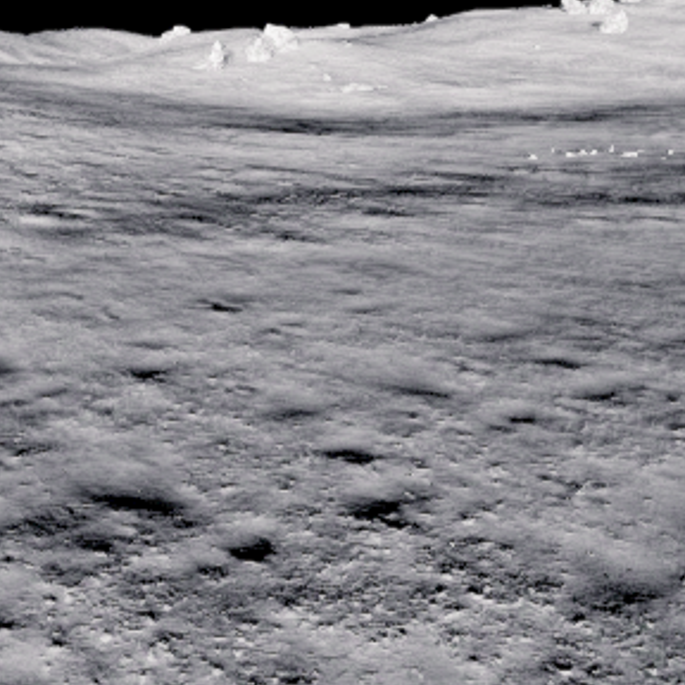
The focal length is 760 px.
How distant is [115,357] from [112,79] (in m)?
58.8

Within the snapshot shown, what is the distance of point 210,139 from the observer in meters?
32.9

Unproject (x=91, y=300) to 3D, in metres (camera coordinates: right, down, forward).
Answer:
(-4.38, -0.72, 12.72)

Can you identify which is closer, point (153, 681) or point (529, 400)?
point (153, 681)

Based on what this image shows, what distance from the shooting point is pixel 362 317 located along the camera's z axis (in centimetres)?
1249

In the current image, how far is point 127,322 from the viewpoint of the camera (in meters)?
11.8

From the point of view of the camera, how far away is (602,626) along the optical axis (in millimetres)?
6120

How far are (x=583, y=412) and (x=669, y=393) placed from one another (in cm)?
142

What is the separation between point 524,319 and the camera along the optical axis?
12.7 m

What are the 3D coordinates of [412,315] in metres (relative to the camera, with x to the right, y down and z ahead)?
(1.08, -0.45, 12.70)

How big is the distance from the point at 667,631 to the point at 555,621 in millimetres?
818

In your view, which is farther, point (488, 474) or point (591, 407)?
point (591, 407)

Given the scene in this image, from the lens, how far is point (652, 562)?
22.7 ft

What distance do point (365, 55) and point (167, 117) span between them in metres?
37.5

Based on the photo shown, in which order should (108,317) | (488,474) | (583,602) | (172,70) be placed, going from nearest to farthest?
(583,602)
(488,474)
(108,317)
(172,70)

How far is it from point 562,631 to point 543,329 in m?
6.88

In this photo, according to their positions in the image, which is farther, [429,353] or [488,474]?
[429,353]

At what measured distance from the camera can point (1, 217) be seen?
59.1 ft

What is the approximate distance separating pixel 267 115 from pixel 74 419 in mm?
46326

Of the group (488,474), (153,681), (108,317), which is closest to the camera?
(153,681)

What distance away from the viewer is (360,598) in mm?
6190

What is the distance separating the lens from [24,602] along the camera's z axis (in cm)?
580

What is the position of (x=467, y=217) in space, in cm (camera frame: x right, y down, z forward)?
(304, -317, 1985)
